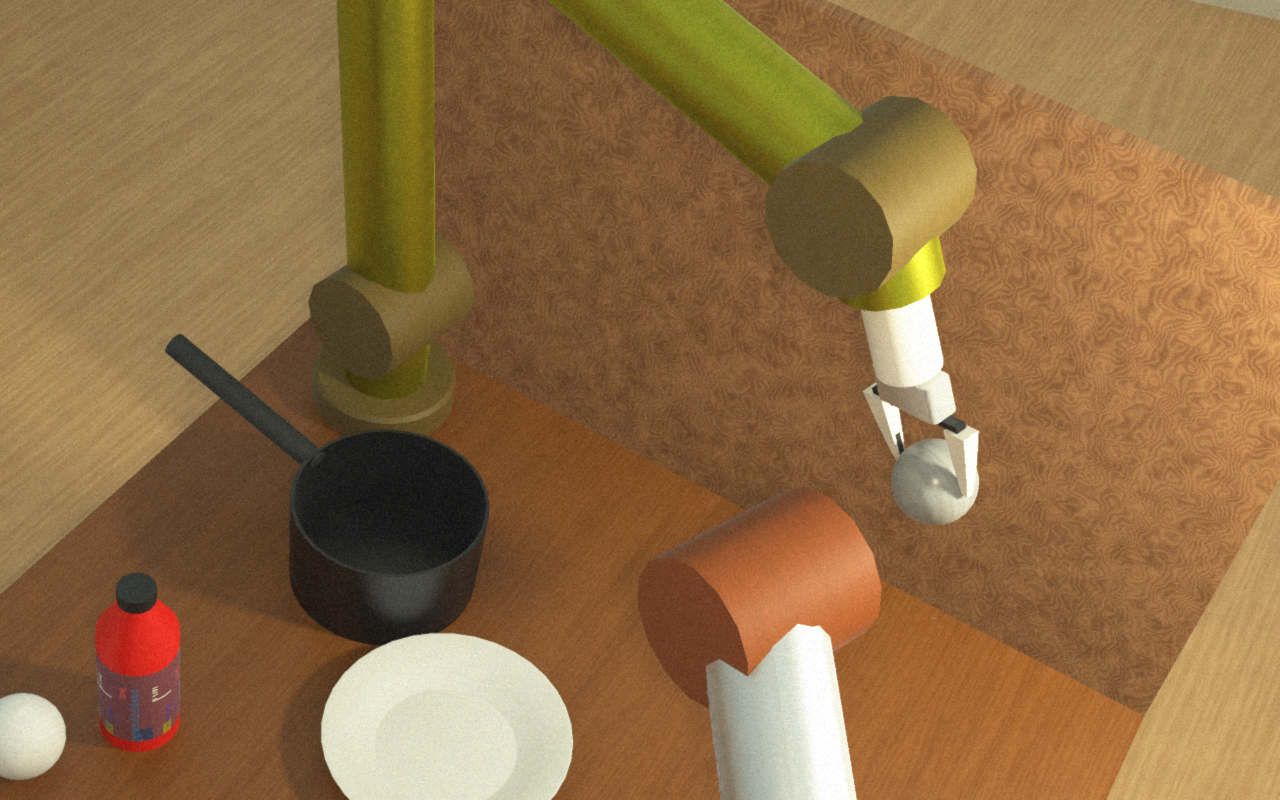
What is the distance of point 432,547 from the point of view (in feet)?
5.833

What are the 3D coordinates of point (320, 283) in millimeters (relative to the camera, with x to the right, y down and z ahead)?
(-289, -105, 1780)

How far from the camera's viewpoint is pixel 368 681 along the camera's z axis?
5.403 ft

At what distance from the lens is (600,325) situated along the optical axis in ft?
6.761

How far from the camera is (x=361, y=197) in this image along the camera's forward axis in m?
1.708

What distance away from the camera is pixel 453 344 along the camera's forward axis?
86.26 inches

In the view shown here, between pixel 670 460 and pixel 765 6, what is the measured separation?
0.574m

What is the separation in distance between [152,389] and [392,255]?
1123 mm

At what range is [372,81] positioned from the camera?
5.340 ft

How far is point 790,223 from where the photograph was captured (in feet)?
4.440

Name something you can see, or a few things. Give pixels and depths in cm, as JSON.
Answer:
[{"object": "ball", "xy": [29, 736], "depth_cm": 150.6}]

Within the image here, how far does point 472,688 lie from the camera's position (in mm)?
1672

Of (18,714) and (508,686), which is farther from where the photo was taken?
(508,686)

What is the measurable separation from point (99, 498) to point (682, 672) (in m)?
1.538

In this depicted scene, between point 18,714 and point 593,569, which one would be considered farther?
point 593,569

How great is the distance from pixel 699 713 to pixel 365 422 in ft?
1.379

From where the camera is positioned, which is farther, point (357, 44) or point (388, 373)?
point (388, 373)

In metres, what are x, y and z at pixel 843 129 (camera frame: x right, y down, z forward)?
(0.139, -0.185, 1.347)
